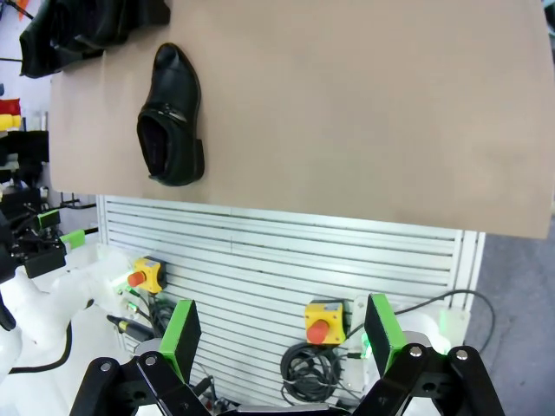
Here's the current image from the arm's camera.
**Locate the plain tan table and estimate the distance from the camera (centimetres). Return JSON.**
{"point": [365, 113], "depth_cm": 41.8}

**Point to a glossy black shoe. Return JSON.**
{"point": [171, 118]}

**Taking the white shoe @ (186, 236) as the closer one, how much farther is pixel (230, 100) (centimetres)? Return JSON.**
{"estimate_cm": null}

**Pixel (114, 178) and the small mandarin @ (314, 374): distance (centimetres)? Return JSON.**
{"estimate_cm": null}

